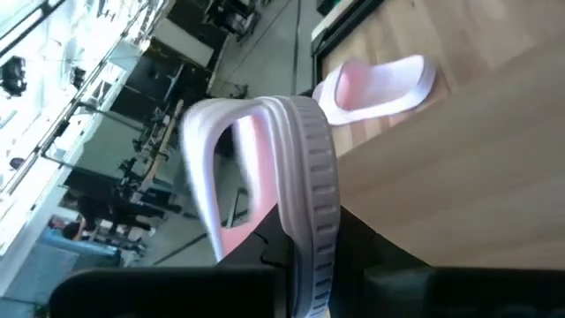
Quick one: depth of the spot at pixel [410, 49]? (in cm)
46.6 centimetres.
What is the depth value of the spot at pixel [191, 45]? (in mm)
4417 millimetres.
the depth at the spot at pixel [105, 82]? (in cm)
372.6 centimetres.
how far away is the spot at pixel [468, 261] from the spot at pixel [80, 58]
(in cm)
465.0 centimetres.
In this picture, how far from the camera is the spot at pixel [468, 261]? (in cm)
13.6 centimetres.
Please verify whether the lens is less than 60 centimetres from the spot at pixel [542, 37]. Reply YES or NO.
YES.
